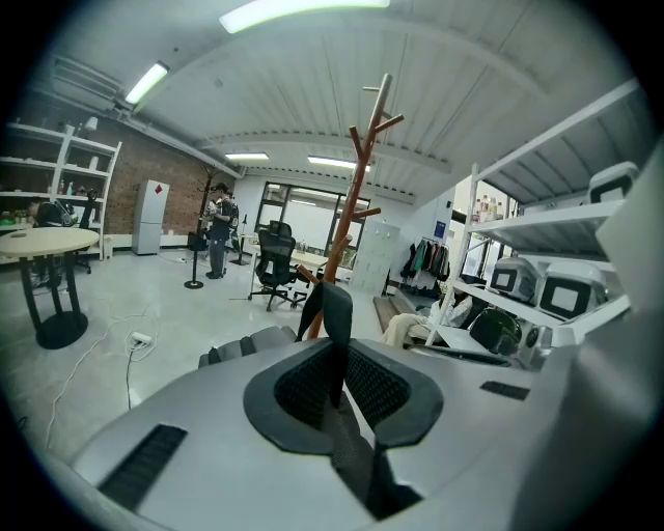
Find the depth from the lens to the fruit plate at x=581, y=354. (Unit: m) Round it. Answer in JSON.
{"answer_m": null}
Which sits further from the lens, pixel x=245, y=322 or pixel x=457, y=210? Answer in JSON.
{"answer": "pixel x=457, y=210"}
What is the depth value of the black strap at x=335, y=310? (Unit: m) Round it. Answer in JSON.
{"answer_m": 0.1}
